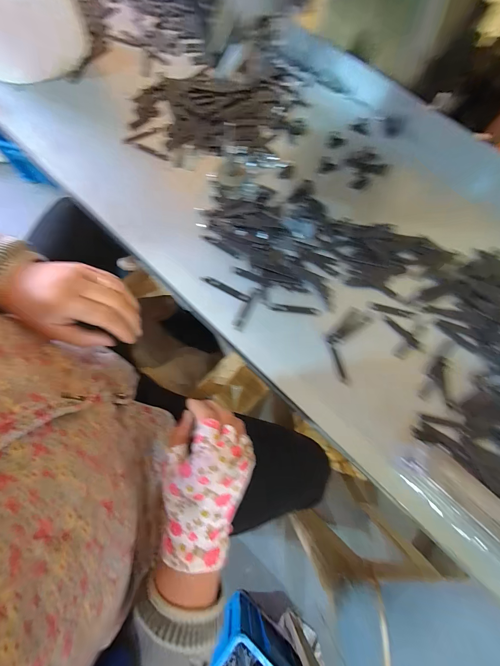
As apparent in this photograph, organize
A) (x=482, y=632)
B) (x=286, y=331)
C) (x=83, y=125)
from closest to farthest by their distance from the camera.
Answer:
(x=286, y=331) < (x=83, y=125) < (x=482, y=632)

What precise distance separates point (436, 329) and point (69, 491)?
1.202ft

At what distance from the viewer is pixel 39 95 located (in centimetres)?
38.3

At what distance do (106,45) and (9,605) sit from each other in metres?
0.65

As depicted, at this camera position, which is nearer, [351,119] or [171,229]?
[171,229]

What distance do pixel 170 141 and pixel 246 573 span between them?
118.0 cm

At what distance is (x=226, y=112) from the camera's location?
375mm

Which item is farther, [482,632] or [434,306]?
[482,632]

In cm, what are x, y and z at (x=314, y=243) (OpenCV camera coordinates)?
(7.7, -10.7, 32.7)

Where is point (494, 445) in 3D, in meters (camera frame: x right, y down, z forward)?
(0.239, 0.110, 0.270)

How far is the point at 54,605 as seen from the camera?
0.493 ft

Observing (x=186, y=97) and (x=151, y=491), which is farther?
(x=186, y=97)

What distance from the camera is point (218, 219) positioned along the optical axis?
1.090 ft

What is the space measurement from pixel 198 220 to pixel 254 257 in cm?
8.4

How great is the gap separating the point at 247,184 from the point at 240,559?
110.8cm

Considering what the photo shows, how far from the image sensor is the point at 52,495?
0.18 m

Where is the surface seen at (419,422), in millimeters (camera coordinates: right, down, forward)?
(169, 89, 274)

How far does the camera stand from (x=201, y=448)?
0.25 meters

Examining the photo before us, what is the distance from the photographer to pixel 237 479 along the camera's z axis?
256 mm

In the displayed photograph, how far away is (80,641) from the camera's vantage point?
0.17 m

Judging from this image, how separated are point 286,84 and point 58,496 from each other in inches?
21.75

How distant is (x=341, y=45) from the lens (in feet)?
1.24

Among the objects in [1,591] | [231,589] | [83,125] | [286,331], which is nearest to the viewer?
[1,591]
